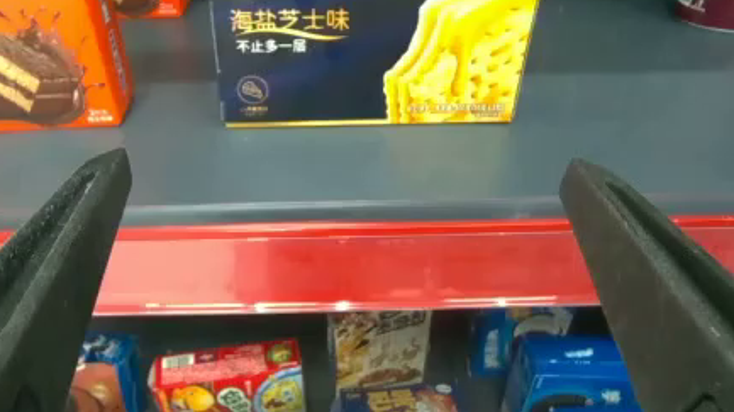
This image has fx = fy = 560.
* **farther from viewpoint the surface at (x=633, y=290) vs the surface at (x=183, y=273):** The surface at (x=183, y=273).
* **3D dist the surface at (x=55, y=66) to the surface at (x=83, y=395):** 39.2 cm.
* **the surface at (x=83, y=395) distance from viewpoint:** 53.2 cm.
